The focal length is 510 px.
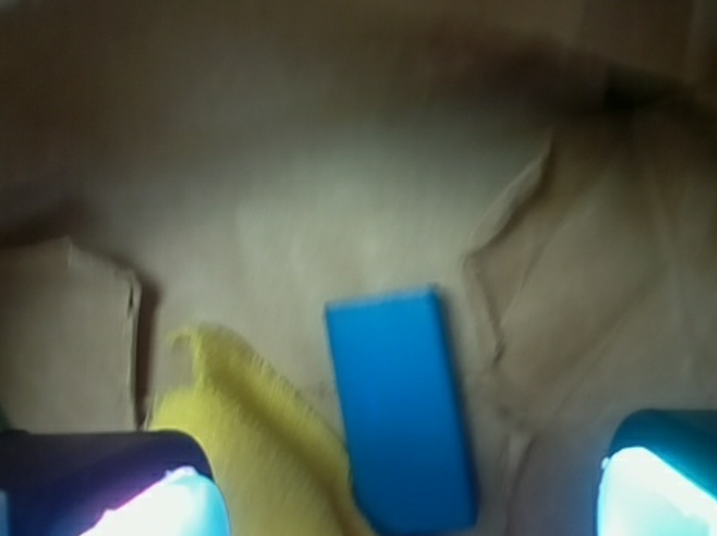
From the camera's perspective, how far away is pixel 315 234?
0.481 feet

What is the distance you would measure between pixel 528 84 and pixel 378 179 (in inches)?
1.86

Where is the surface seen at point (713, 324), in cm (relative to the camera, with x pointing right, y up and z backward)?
(8.8, -1.4, -11.8)

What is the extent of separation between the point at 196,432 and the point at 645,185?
0.418 ft

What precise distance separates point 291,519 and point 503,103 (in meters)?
0.12

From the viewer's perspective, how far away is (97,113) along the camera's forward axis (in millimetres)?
140

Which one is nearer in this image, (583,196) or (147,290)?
(583,196)

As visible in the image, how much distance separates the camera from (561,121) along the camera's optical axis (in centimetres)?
13.0

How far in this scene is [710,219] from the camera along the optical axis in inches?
4.49

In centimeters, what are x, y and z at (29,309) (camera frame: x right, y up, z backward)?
(-10.5, -1.3, -16.0)

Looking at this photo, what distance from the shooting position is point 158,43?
123mm

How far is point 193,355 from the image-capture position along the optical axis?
0.483ft

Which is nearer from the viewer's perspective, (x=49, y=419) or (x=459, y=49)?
(x=459, y=49)

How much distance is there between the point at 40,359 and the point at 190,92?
96 millimetres

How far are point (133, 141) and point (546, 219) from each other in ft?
0.39

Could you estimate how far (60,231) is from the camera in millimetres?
160

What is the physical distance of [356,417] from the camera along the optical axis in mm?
126

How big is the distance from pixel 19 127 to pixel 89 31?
41 millimetres

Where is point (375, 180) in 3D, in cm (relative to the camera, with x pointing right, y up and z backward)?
(0.5, 2.5, -14.3)

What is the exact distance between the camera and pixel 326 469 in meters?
0.13

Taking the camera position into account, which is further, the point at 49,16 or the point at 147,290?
the point at 147,290
